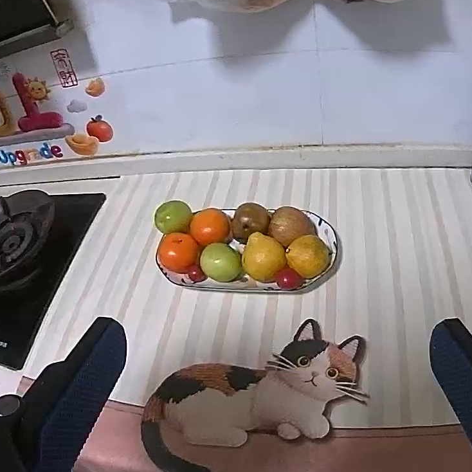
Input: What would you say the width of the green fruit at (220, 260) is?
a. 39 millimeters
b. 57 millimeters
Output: b
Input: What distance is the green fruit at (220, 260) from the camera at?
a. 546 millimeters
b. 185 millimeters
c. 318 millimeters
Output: a
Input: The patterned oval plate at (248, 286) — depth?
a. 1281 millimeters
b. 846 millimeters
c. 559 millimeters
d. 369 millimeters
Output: c
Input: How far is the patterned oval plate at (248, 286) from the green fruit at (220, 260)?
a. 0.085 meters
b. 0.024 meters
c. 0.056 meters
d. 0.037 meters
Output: c
